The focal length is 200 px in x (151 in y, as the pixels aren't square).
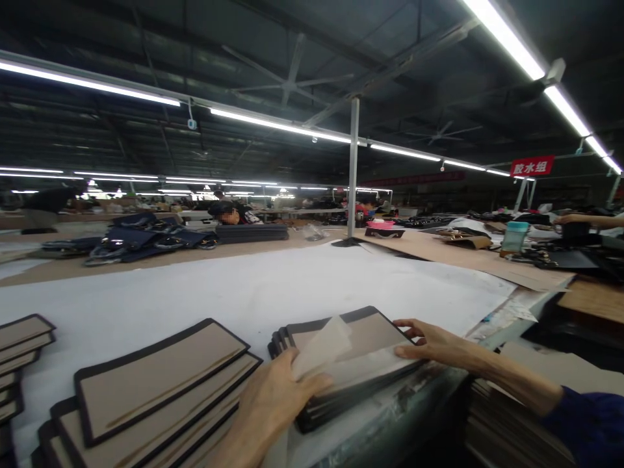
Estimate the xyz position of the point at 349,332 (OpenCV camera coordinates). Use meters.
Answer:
(0.047, 0.162, 0.245)

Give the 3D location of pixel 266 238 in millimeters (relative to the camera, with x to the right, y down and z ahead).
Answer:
(-307, 40, 1421)

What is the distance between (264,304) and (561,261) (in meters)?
1.09

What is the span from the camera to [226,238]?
1368 millimetres

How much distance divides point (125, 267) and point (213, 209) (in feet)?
3.33

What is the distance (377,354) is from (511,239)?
0.99m

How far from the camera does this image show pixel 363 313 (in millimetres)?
402

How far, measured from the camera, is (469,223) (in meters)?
1.68

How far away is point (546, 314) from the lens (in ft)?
1.81

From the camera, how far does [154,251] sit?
1051 millimetres

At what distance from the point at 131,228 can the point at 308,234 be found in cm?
99.9

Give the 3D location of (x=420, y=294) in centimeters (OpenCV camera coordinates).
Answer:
(29.5, 22.0, 52.4)

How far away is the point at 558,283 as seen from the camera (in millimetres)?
572

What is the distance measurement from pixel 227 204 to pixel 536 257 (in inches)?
80.14

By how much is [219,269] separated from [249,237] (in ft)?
2.01

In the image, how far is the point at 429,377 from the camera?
27.9 cm

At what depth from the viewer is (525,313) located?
0.42 metres

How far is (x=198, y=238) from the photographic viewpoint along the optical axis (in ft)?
4.13
